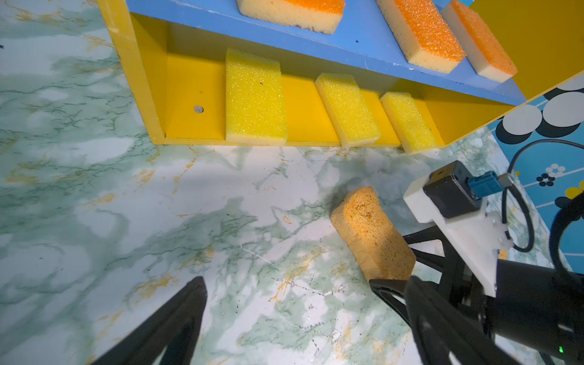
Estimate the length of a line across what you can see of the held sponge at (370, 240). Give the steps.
Physical size ~ 6.1 cm
Edge pixels: (352, 253), (393, 226)
Size in pixels = sqrt((393 - 352)**2 + (253 - 226)**2) = 49 px
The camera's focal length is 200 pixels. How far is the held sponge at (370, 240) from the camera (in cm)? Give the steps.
Depth = focal length * physical size / size in pixels = 200 * 6.1 / 49 = 24.9 cm
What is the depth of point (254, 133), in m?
0.229
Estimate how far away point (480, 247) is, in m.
0.168
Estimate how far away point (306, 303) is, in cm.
21.4
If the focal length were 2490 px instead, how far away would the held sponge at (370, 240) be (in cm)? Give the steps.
Depth = focal length * physical size / size in pixels = 2490 * 6.1 / 49 = 310.0 cm
